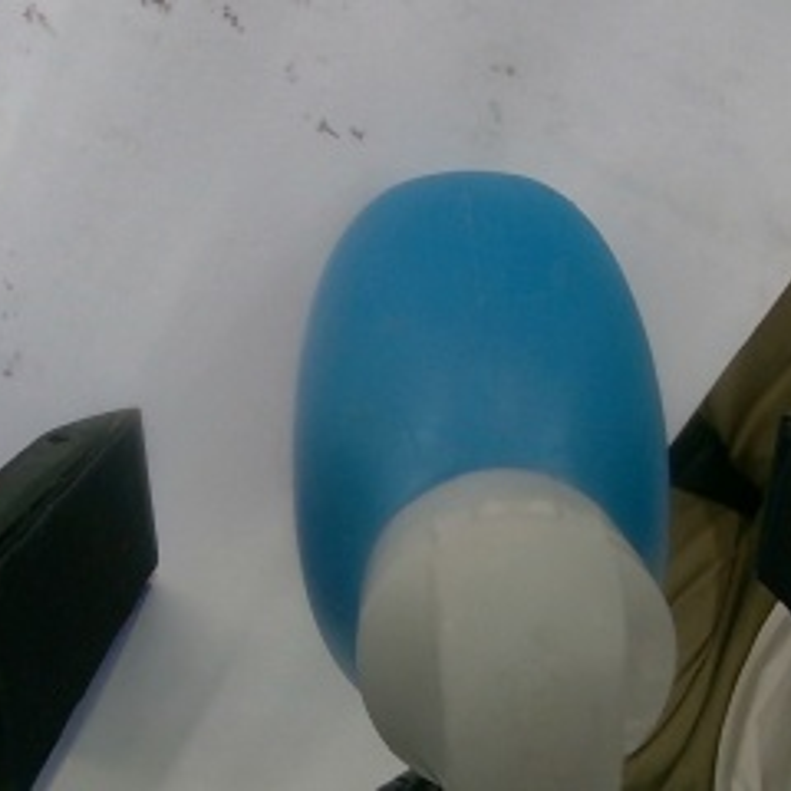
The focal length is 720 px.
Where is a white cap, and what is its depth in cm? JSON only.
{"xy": [515, 624], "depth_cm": 6.7}
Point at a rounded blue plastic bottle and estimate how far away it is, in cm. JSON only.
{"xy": [482, 387], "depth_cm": 8.6}
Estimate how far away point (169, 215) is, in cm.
24.6
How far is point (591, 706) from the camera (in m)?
0.067
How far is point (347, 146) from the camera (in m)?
0.240
